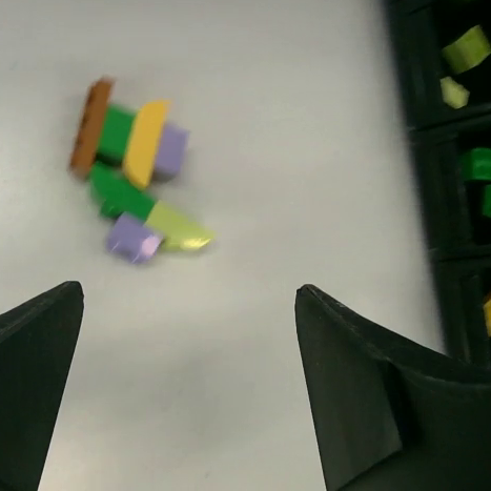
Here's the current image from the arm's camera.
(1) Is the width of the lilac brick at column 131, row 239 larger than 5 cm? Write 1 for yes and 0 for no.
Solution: 0
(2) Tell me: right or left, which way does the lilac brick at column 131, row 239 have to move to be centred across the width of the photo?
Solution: Right.
